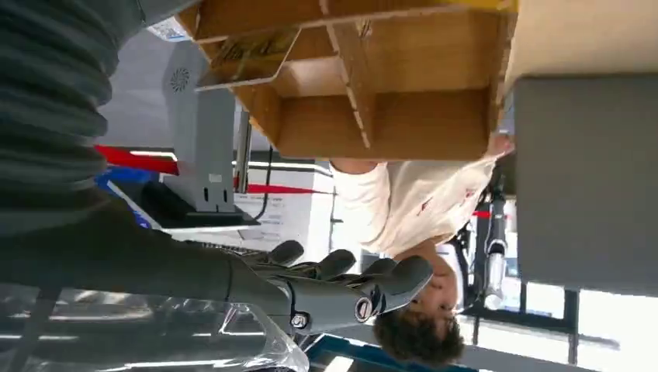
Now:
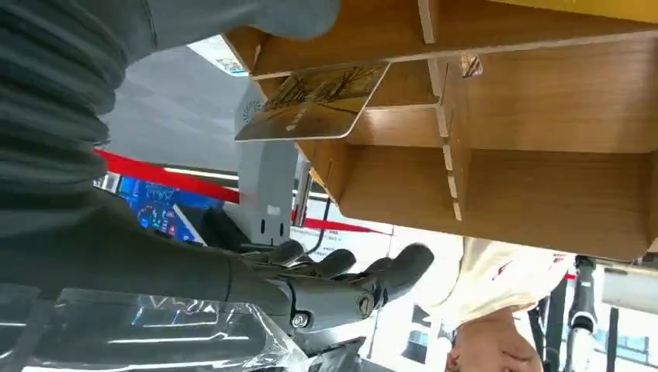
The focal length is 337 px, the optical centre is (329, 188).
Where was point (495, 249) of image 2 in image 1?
[418, 188]
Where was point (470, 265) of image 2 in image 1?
[398, 204]
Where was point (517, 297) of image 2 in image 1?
[439, 229]
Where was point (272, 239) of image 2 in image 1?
[217, 206]
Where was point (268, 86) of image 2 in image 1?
[210, 49]
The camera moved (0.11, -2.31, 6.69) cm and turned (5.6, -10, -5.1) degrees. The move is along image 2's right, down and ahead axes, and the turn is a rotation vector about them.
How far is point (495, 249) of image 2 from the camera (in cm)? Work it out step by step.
Match in image 1: (418, 188)
Lens distortion: small
Corrected for the turn = (418, 188) rotated by (-5.6, 10, 5.1) degrees = (484, 233)
Disparity in y = 233 - 249 = -16 px
Pixels from centre = 233 - 188 = 45 px
Depth = (focal length * move down - pixels from centre * move ahead) / disparity = (337 * (-2.31) - 45 * 6.69) / (-16) = (-778.47 - 301.05) / (-16) = -1079.52 / (-16) = 67.5 cm
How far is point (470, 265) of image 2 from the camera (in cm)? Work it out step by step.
Match in image 1: (398, 204)
Lens distortion: small
Corrected for the turn = (398, 204) rotated by (-5.6, 10, 5.1) degrees = (460, 248)
Disparity in y = 248 - 265 = -17 px
Pixels from centre = 248 - 188 = 60 px
Depth = (focal length * move down - pixels from centre * move ahead) / disparity = (337 * (-2.31) - 60 * 6.69) / (-17) = (-778.47 - 401.4) / (-17) = -1179.87 / (-17) = 69.4 cm
